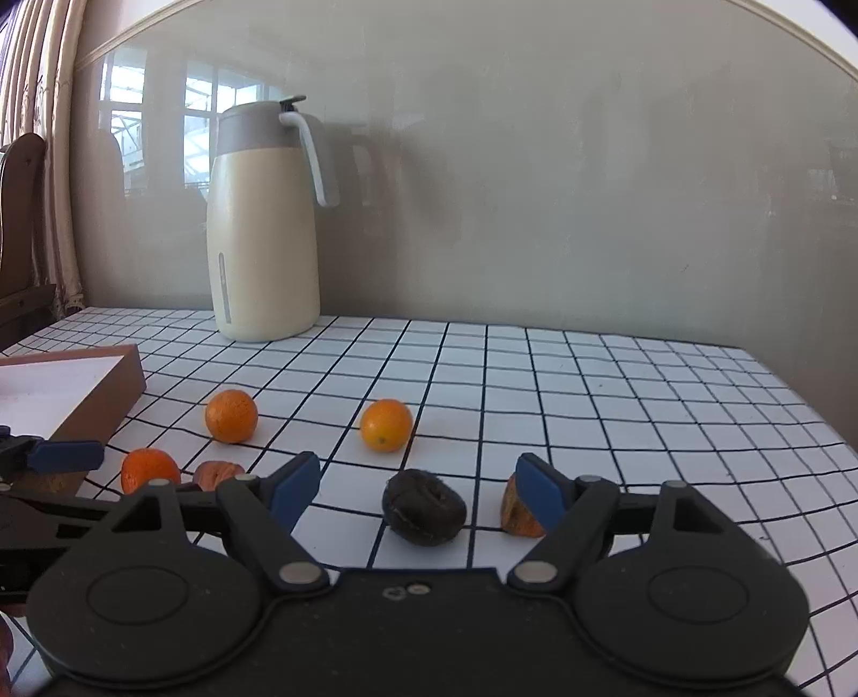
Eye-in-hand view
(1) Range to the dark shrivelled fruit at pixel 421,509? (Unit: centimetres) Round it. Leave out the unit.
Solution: 18
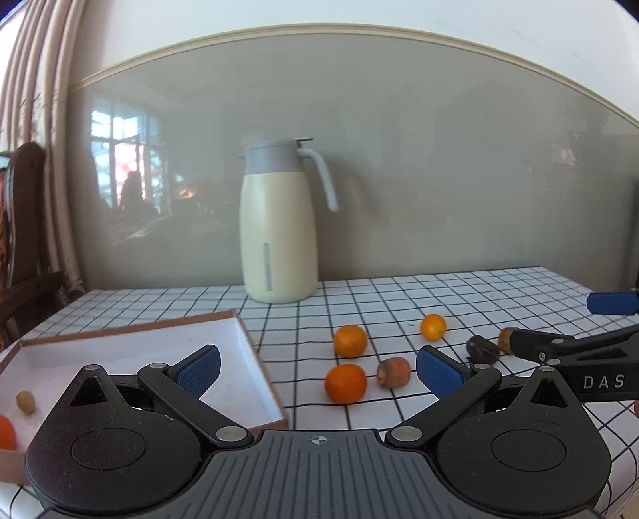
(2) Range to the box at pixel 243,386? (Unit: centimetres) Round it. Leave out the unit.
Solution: 28
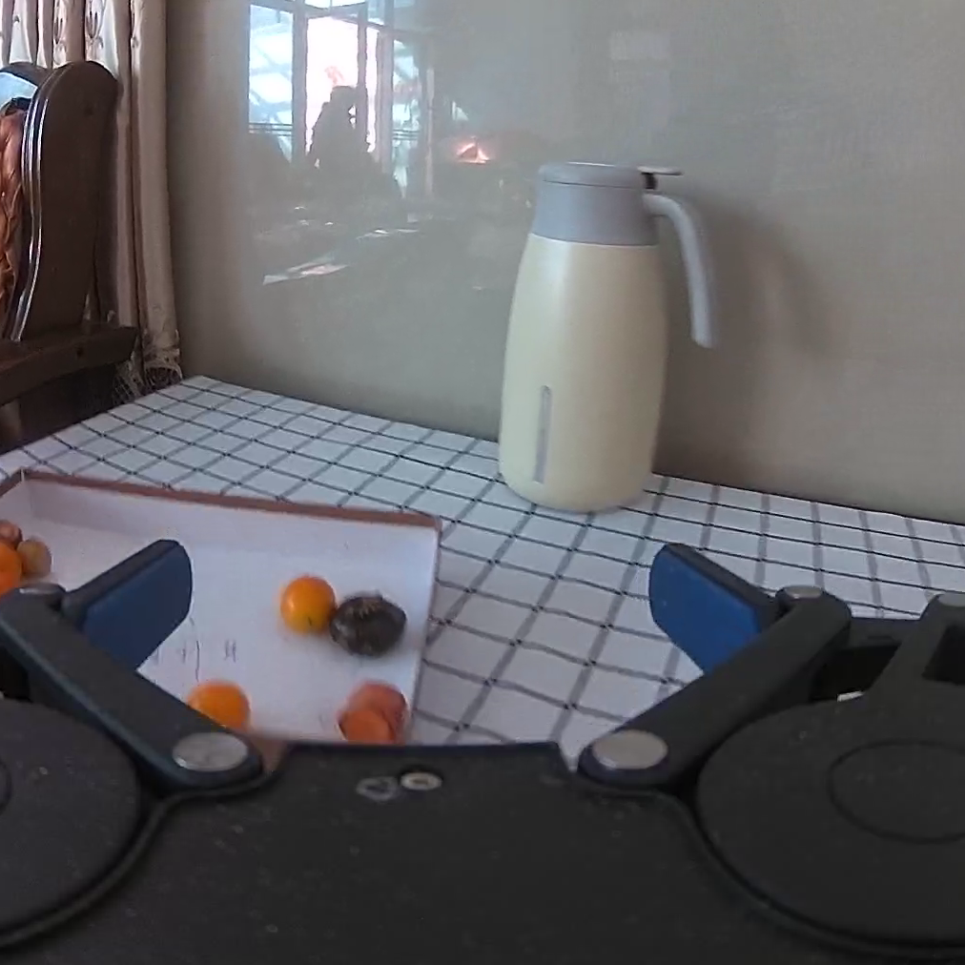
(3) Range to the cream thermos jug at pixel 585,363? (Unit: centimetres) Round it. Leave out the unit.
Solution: 53
